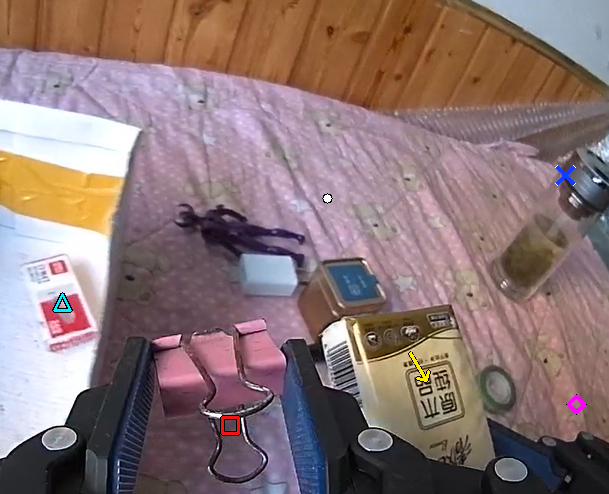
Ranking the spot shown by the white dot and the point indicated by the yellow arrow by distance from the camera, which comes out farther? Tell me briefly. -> The spot shown by the white dot sits farther back.
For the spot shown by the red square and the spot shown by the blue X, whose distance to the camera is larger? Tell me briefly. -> The spot shown by the blue X is further away.
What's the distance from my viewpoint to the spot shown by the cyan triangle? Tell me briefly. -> It's roughly 28.3 centimetres from the lens.
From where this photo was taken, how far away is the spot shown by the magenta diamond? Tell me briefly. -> 43.4 centimetres from the camera.
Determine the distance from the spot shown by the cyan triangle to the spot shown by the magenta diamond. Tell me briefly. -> I get 51.7 centimetres.
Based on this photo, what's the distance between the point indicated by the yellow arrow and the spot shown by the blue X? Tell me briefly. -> roughly 39.9 centimetres
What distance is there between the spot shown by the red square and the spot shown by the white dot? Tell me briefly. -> Looks like 28.7 centimetres.
